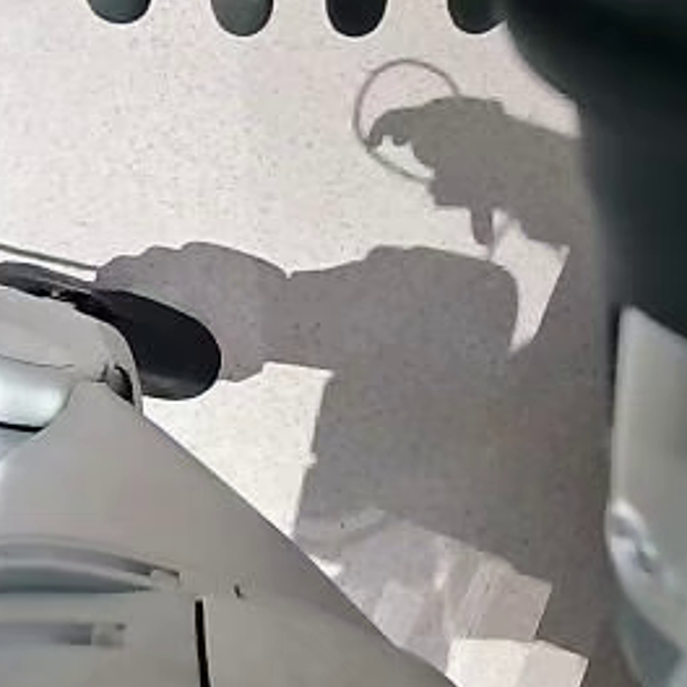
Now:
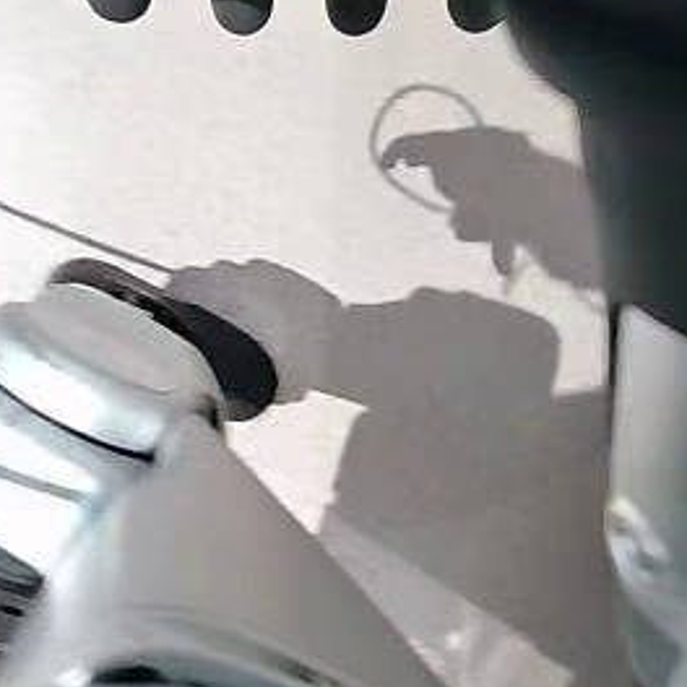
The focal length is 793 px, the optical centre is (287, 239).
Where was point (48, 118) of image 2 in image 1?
out of view
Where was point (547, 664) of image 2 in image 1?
[528, 582]
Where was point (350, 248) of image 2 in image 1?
[274, 214]
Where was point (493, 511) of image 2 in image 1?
[452, 447]
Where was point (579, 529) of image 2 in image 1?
[537, 451]
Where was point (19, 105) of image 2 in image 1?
out of view
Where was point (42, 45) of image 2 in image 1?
out of view
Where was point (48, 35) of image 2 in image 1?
out of view
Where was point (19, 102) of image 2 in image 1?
out of view
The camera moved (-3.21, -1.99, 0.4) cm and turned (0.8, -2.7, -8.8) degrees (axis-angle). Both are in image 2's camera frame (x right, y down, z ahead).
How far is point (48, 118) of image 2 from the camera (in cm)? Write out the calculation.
Match in image 1: out of view, so can't triangulate
Estimated depth ≈ 63.0 cm
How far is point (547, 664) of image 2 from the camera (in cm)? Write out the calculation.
Match in image 1: (528, 582)
Lens distortion: small
Without the rotation = (528, 582) rotated by (-0.8, 2.7, 8.8) degrees = (513, 637)
Disparity in x = 513 - 547 = -34 px
Pixels from centre = 513 - 287 = 226 px
Depth = (focal length × move right - pixels from centre × move ahead) / disparity = (793 × (-3.21) - 226 × 0.4) / (-34) = (-2545.53 - 90.4) / (-34) = -2635.93 / (-34) = 77.5 cm
